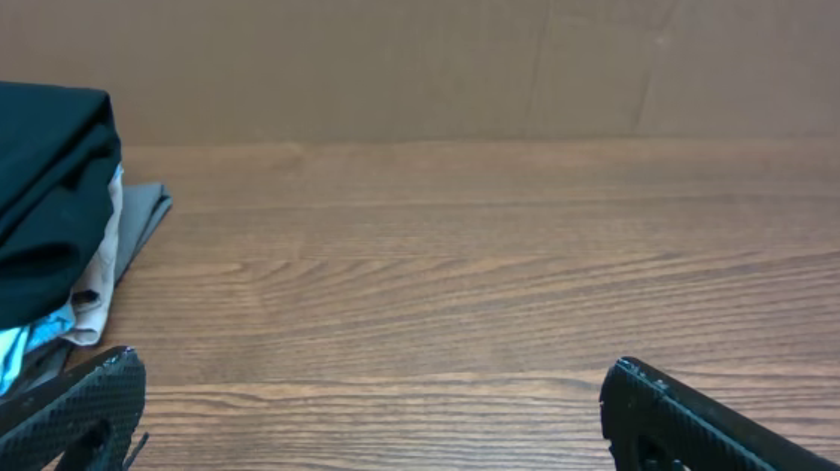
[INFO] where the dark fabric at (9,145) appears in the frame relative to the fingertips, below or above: above
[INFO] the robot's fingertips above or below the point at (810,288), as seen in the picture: below
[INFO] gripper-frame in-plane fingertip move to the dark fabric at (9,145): 9.5 inches to the left, then 1.2 inches down
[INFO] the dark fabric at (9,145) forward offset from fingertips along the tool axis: 8.9 inches
